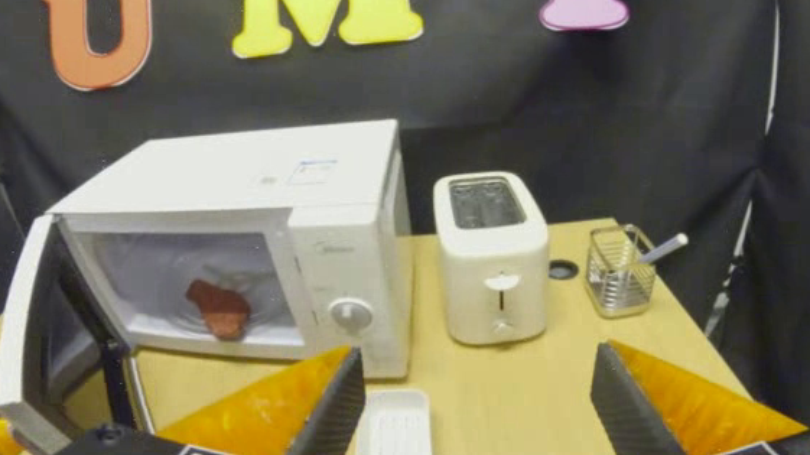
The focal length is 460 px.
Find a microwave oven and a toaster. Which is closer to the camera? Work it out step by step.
Microwave oven: at (220, 252), depth ≈ 64.9 cm
Toaster: at (490, 223), depth ≈ 54.5 cm
Compare the depths: 54.5 < 64.9
Closer: toaster
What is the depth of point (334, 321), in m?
0.42
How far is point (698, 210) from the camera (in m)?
0.94
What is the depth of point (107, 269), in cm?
45.8
